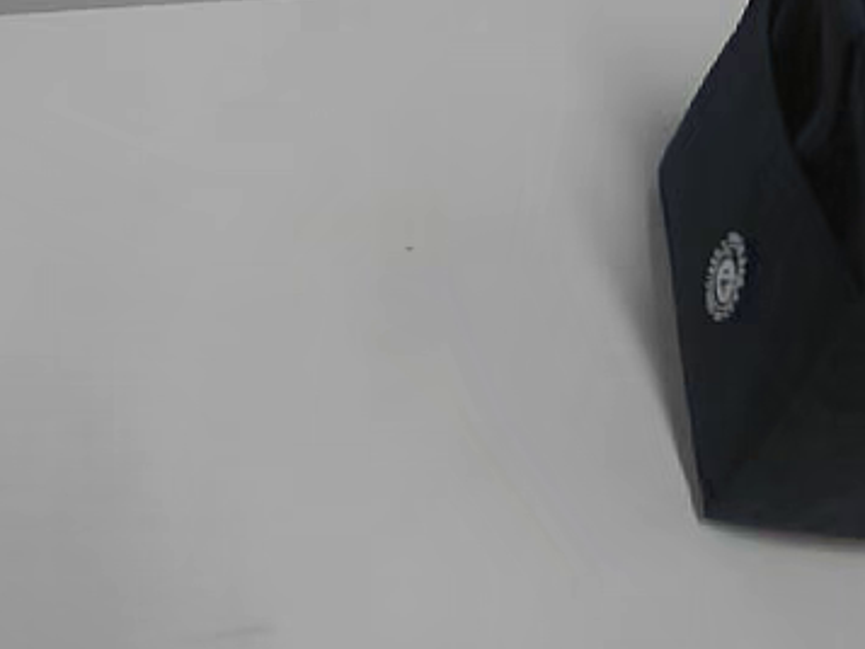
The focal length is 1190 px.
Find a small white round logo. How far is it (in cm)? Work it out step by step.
Location: (730, 262)
Edges: (726, 238), (726, 320)
Span in pixels = 320 − 238 = 82 px
Real span ≈ 3.4 cm
Depth = focal length × real span ÷ span in pixels = 1190 × 3.4 ÷ 82 = 49.3 cm
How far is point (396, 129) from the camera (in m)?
0.68
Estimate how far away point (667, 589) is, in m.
0.45
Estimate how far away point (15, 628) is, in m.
0.43
